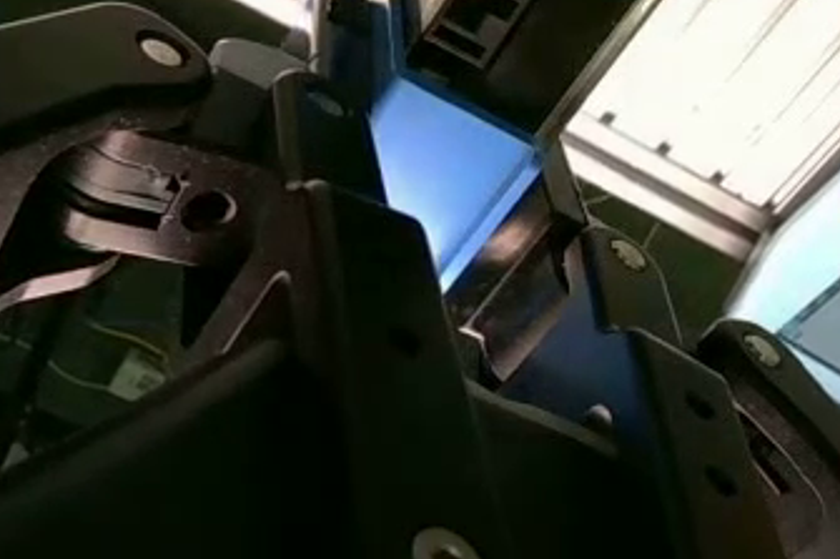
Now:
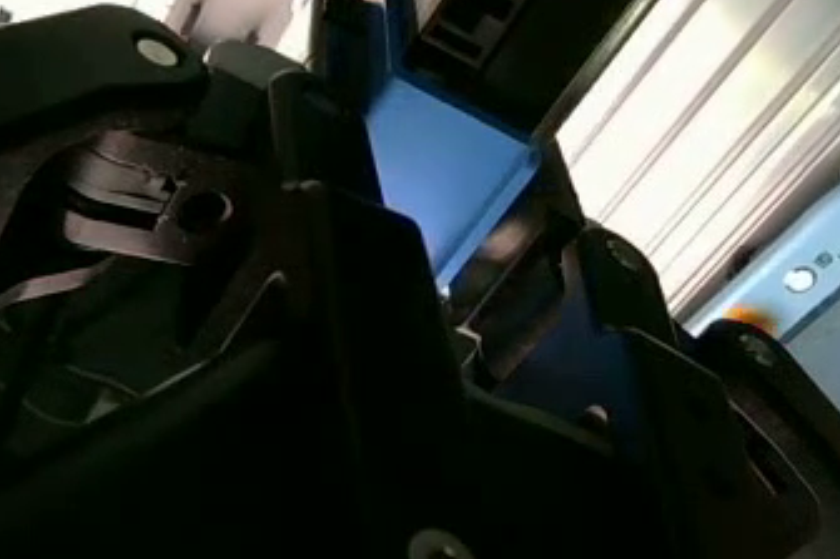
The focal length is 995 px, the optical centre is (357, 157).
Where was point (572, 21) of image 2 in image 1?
moved
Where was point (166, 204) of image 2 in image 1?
moved
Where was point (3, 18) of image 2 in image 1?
out of view
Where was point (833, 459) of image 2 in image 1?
on the gripper
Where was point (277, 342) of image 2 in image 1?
on the gripper
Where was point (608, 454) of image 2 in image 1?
on the gripper
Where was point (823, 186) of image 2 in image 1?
out of view
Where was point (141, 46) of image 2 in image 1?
on the gripper
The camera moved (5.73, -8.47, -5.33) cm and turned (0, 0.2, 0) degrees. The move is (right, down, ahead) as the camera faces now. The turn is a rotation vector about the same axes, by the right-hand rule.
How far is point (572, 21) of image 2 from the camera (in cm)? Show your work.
Match in image 1: it moved, so can't triangulate
Depth ≈ 13.2 cm
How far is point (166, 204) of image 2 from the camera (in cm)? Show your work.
Match in image 1: it moved, so can't triangulate
Depth ≈ 11.0 cm
